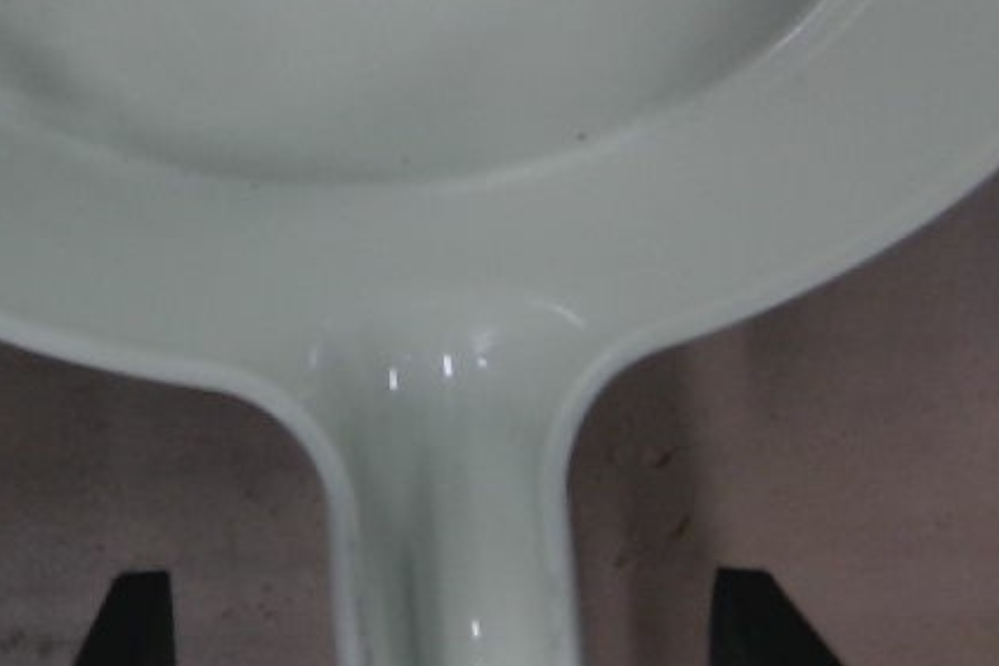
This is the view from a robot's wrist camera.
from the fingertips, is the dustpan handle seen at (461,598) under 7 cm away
yes
